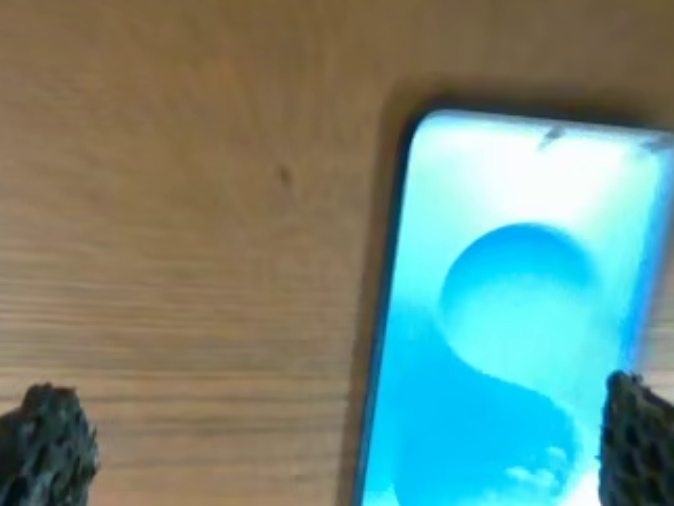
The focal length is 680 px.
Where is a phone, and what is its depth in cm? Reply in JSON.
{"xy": [532, 202], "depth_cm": 18.2}
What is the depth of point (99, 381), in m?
0.19
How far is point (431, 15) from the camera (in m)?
0.18
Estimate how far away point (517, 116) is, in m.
0.18
